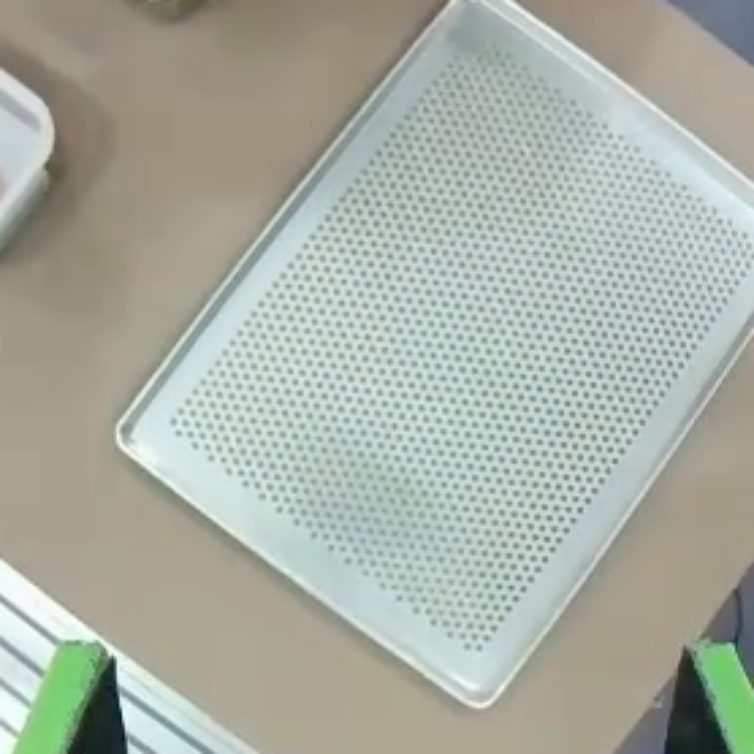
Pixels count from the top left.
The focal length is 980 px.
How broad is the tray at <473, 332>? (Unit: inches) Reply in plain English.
The real-world width of the tray at <473, 332> is close to 12.1in.

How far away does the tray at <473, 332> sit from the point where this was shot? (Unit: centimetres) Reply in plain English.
The tray at <473, 332> appears at a camera distance of 64.7cm.

